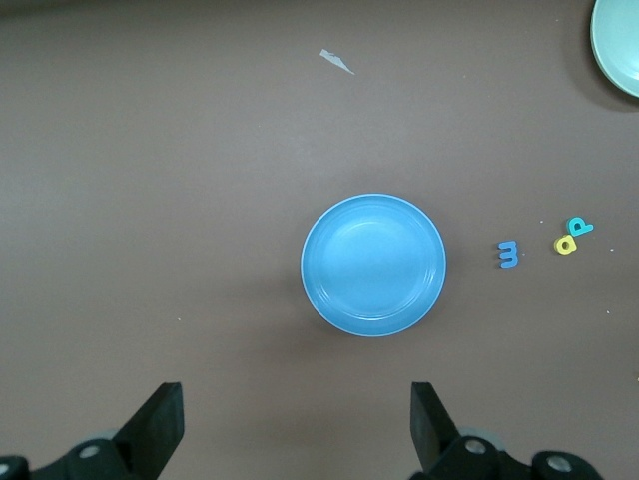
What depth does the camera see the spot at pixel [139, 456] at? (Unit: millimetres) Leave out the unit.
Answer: 116
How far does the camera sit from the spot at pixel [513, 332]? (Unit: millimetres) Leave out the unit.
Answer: 557
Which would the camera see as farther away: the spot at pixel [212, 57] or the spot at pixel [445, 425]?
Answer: spot at pixel [212, 57]
